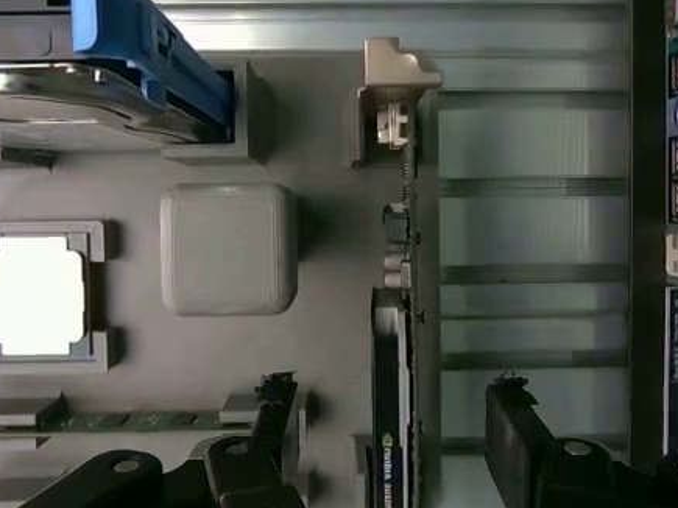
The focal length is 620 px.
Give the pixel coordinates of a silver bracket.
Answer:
[398,95]

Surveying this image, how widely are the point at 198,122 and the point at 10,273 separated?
0.12 m

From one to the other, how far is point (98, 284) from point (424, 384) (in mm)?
150

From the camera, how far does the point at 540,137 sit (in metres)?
0.27

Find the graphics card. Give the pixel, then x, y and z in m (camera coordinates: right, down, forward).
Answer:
(391, 306), at (0.018, 0.017, 0.203)

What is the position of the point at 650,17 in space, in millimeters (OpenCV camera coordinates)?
(133, -100, 250)

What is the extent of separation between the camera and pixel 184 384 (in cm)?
27.8

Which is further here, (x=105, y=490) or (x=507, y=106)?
(x=507, y=106)

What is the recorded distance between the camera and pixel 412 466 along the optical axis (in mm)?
204

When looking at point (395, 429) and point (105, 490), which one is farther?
point (395, 429)

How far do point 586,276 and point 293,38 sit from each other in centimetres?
17.1

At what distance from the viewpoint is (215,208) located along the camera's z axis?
0.434 feet

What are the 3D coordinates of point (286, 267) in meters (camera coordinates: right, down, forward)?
(-0.011, 0.003, 0.135)

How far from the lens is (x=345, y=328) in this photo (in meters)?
0.28

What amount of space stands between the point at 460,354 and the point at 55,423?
0.18 meters

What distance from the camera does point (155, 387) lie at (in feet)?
0.91

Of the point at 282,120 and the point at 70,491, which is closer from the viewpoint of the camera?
the point at 70,491

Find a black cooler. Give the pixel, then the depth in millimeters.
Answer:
[388,415], 203 millimeters

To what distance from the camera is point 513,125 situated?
27.1 cm

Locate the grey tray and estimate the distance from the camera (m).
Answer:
[228,253], 0.133 m

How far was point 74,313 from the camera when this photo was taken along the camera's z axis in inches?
10.28
